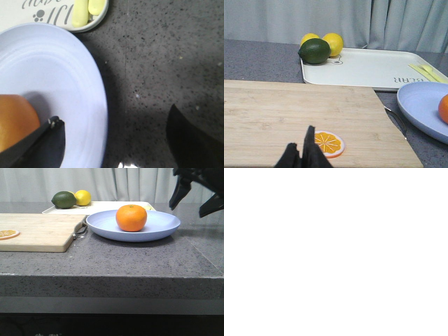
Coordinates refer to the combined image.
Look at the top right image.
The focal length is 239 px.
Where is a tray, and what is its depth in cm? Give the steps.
Position in the image: (368, 68)
Edge pixels: (301, 65), (443, 74)
Size in the image = √((443 − 301)² + (74 − 65)²) = 142 px
Actual size ≈ 37.8 cm
Distance from the camera = focal length × actual size ÷ size in the image = 239 × 37.8 ÷ 142 = 63.6 cm
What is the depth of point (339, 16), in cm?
77.5
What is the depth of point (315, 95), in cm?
47.9
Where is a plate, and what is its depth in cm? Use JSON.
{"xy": [422, 110], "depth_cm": 49.6}
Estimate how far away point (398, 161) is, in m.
0.342
